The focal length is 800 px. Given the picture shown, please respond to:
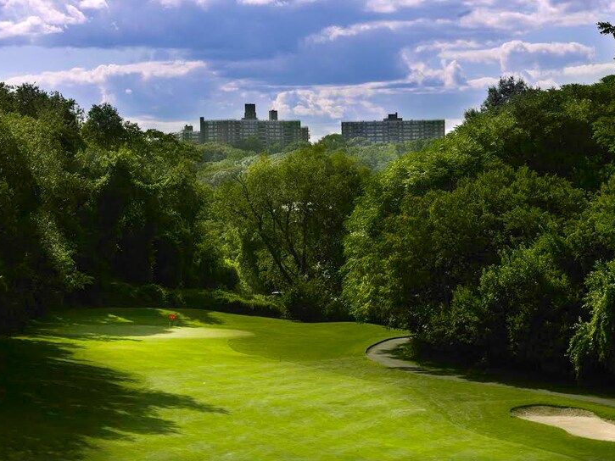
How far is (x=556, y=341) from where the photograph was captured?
3536 cm

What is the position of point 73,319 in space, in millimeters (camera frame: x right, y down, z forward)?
(-14980, 5727, 50963)

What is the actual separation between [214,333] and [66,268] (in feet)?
37.4

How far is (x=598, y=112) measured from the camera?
48.2 metres

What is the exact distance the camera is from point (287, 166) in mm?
73883

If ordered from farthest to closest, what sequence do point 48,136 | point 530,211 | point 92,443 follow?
point 48,136
point 530,211
point 92,443

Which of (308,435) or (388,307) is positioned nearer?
(308,435)

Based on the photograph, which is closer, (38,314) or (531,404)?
(531,404)

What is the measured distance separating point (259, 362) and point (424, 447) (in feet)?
55.0

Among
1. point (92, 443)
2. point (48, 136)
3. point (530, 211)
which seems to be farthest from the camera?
point (48, 136)

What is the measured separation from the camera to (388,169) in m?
55.3

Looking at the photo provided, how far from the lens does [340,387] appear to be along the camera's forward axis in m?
31.3

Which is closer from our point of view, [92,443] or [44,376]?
[92,443]

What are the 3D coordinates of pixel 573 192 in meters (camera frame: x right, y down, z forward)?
(13.58, -1.93, 40.64)

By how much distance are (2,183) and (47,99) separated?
55224 mm

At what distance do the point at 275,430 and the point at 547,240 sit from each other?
61.9 feet

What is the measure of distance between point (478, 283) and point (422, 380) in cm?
715

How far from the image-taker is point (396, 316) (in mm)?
42482

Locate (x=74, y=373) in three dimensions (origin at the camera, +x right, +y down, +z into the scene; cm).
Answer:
(-918, 562, 3133)

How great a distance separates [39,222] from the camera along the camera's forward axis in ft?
125

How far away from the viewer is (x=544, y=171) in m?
48.9

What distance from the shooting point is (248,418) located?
1005 inches

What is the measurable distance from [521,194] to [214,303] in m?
30.9
